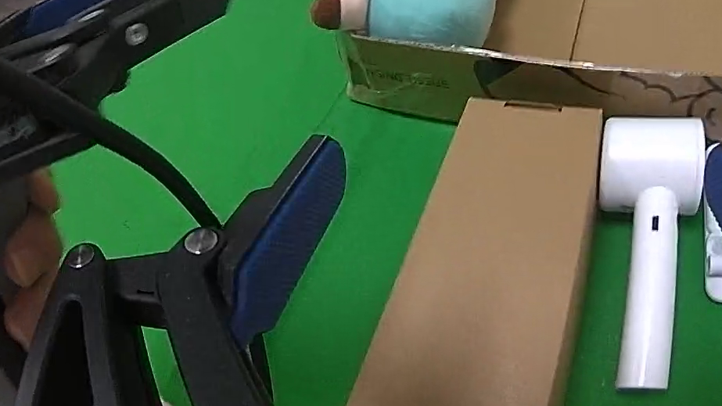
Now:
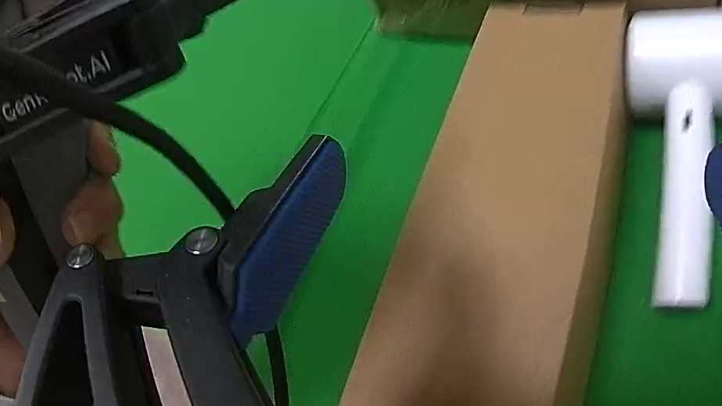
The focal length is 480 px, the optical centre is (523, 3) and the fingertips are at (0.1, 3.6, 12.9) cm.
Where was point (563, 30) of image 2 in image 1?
[542, 128]
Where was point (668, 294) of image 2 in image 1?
[631, 379]
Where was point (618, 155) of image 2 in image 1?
[588, 250]
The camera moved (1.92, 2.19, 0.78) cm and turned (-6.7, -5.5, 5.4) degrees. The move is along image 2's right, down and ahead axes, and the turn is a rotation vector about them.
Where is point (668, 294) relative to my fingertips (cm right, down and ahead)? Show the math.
Match in image 1: (631, 379)
Lens distortion: too large to triangulate
Depth ~ 16.2 cm
Right of the camera ~ 5.9 cm
Down from the camera ~ 11.8 cm
Offset = (right, down, depth) - fingertips = (5.9, 11.8, 16.2) - (0.1, 3.6, 12.9) = (5.8, 8.2, 3.3) cm
If I closed now, would that point be between the fingertips? no
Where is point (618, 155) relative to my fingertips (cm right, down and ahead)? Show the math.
Match in image 1: (588, 250)
Lens distortion: too large to triangulate
Depth ~ 21.6 cm
Right of the camera ~ 4.5 cm
Down from the camera ~ 7.2 cm
Offset = (right, down, depth) - fingertips = (4.5, 7.2, 21.6) - (0.1, 3.6, 12.9) = (4.4, 3.6, 8.7) cm
If I closed now, would that point be between the fingertips? no
